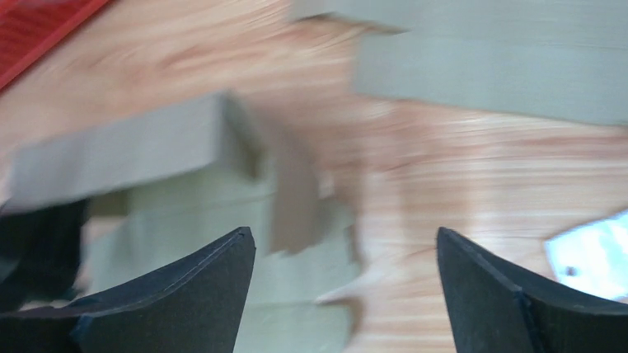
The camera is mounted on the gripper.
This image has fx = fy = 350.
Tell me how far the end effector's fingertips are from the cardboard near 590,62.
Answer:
0.210 m
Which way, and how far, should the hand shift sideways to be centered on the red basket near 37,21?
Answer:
0.268 m to the left
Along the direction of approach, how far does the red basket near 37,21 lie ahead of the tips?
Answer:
0.235 m
